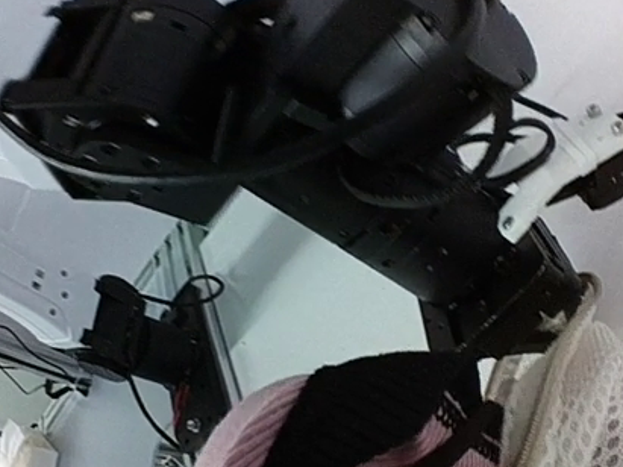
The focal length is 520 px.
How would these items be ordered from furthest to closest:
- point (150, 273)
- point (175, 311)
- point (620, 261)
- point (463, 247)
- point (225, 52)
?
1. point (150, 273)
2. point (175, 311)
3. point (620, 261)
4. point (463, 247)
5. point (225, 52)

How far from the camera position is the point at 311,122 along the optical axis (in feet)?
0.530

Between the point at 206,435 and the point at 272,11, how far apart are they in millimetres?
384

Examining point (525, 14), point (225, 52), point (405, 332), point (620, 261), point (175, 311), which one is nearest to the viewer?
point (225, 52)

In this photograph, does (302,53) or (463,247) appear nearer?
(302,53)

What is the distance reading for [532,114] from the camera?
1.170 feet

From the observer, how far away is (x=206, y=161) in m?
0.167

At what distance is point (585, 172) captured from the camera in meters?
0.195

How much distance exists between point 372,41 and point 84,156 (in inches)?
3.90

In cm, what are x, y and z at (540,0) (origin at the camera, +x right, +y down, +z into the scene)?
(19.7, -19.9, 38.8)

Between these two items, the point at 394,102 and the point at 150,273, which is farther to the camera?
the point at 150,273

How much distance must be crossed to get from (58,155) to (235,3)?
91mm

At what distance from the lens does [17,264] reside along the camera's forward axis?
0.354m

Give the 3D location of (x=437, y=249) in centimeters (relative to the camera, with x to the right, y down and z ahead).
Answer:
(5.0, 0.6, 20.4)

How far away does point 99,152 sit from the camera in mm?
158

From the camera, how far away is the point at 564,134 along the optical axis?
0.203 meters

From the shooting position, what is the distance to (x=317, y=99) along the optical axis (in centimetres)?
15.5

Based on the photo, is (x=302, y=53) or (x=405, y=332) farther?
(x=405, y=332)

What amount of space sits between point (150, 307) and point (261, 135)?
18.88 inches

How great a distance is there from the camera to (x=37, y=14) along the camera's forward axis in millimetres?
454

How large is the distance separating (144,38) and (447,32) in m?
0.102

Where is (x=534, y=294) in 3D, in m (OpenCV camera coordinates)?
(0.086, 0.024, 0.189)

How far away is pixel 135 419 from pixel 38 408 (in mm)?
375
